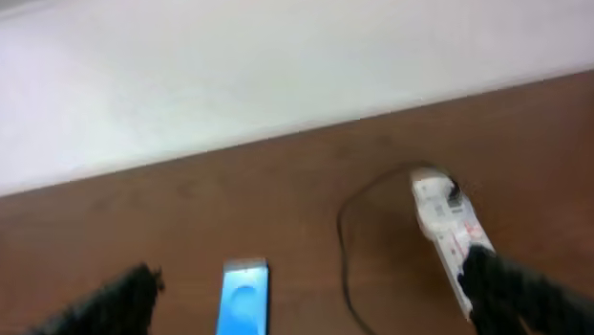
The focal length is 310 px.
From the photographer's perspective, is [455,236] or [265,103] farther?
[265,103]

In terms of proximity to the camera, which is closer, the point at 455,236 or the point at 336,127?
the point at 455,236

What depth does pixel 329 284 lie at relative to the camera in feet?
1.429

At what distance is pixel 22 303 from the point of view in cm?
52.9

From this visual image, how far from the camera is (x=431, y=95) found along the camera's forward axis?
62.2 cm

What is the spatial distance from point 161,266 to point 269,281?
7.70 inches

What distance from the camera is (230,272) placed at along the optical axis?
47.3cm

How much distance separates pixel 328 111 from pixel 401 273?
13.50 inches

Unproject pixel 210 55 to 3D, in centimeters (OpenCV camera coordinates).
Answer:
(-15.0, -19.3, 53.5)

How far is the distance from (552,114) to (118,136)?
844mm

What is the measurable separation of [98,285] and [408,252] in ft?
1.661

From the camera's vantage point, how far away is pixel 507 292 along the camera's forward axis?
7.4 cm

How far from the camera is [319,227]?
19.75 inches

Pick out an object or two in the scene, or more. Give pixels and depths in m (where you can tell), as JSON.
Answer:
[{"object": "cable", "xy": [345, 264]}, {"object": "strip", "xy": [442, 227], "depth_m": 0.403}, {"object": "phone", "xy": [243, 301], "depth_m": 0.439}]

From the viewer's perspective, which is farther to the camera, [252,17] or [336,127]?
[336,127]

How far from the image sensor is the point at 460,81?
604mm

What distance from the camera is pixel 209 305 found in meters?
0.453

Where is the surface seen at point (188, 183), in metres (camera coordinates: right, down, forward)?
(-0.224, 0.033, 0.638)
